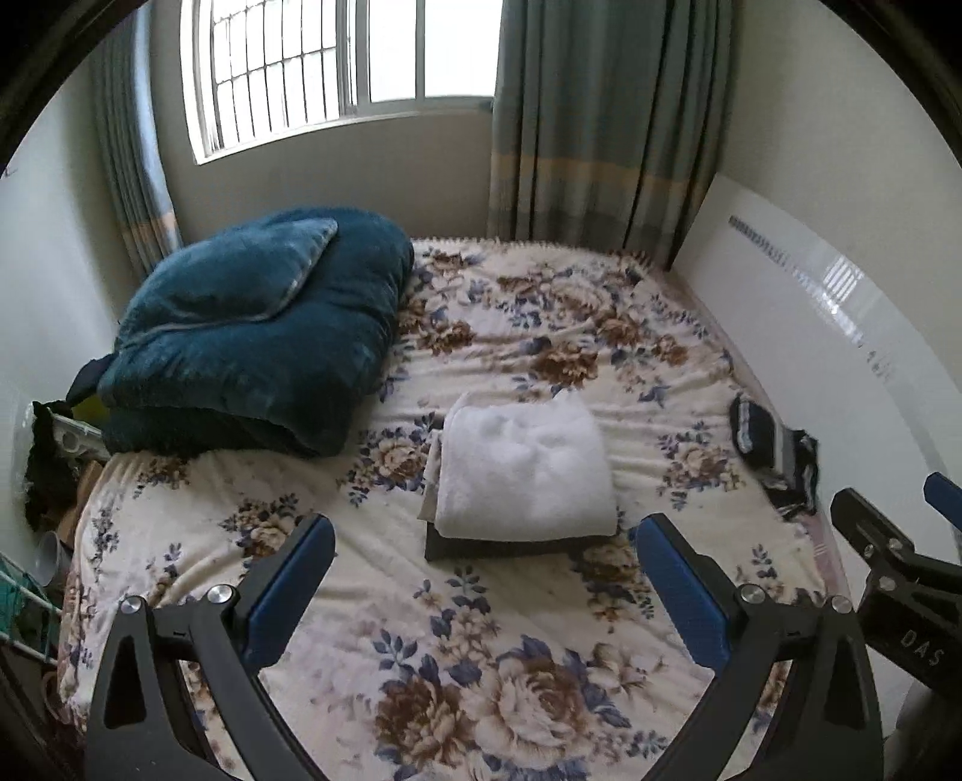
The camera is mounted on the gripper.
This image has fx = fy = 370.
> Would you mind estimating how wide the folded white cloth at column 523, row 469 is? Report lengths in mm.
233 millimetres
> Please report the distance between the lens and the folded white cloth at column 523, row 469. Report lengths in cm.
48.3 centimetres
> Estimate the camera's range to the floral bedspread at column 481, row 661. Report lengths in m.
0.414 metres
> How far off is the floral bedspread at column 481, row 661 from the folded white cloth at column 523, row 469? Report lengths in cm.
27.8 centimetres
